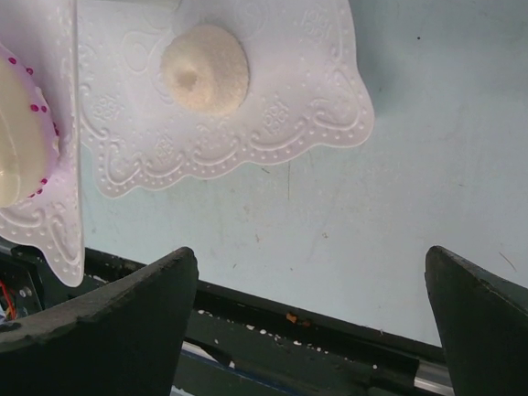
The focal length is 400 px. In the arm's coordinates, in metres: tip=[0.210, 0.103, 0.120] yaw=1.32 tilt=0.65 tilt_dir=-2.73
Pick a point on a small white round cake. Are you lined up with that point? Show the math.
Small white round cake: at (203, 57)
Going straight down, the gripper lands at: (390, 169)
Offset right in the image ≈ -0.108 m
Offset up in the image ≈ 0.067 m
Image right, in the arm's axes = (cos(yaw), sin(yaw)) = (cos(1.32), sin(1.32)) = (0.248, 0.969)
Image up, in the arm's axes = (-sin(yaw), cos(yaw)) = (-0.969, 0.248)
Move = offset right × image right + offset up × image up = -0.108 × (0.248, 0.969) + 0.067 × (-0.969, 0.248) = (-0.092, -0.088) m
Goal = tip + move = (0.210, 0.103) + (-0.092, -0.088) = (0.118, 0.015) m
Length of the move = √((-0.092)² + (-0.088)²) = 0.127 m
Lined up (within 0.02 m)? 0.127 ≥ 0.02, so no
